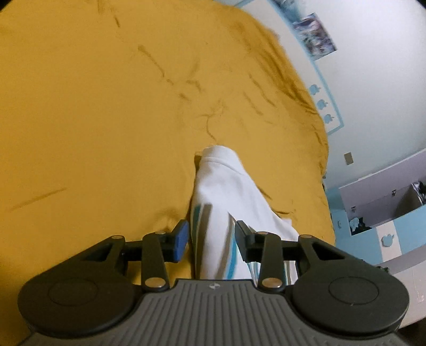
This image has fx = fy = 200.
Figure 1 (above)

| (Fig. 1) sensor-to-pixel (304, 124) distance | 149 cm. |
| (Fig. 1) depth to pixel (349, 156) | 204 cm. |
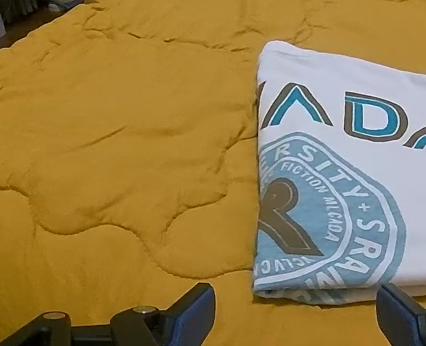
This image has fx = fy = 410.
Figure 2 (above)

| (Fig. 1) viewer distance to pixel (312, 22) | 127 cm. |
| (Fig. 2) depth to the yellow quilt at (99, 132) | 41 cm. |
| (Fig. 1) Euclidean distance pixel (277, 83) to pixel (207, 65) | 114 cm. |
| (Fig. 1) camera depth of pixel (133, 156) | 17 cm. |
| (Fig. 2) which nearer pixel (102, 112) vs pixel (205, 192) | Pixel (205, 192). |
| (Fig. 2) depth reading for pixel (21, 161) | 38 cm. |
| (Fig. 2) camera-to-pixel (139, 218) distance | 31 cm. |
